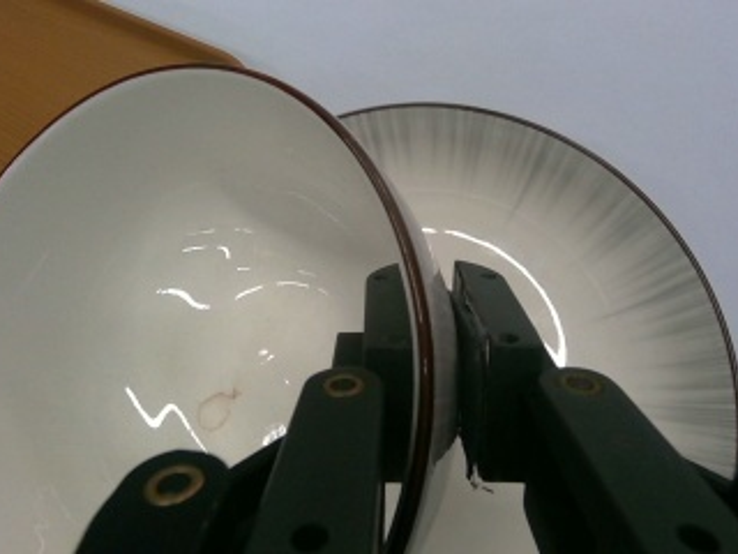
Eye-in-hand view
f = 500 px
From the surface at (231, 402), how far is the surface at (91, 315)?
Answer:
That's roughly 5.4 cm.
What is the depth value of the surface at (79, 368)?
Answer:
I'd estimate 16.7 cm.
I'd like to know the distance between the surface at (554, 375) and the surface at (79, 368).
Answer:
Just about 15.5 cm.
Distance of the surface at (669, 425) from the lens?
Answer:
Close to 13.9 cm.
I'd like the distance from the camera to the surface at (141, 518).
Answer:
The surface at (141, 518) sits about 5.2 cm away.
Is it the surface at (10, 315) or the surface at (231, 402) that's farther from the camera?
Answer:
It's the surface at (231, 402).
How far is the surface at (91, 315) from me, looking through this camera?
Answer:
Somewhere near 16.8 cm.
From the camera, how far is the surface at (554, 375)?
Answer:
The camera is 7.2 cm from the surface at (554, 375).
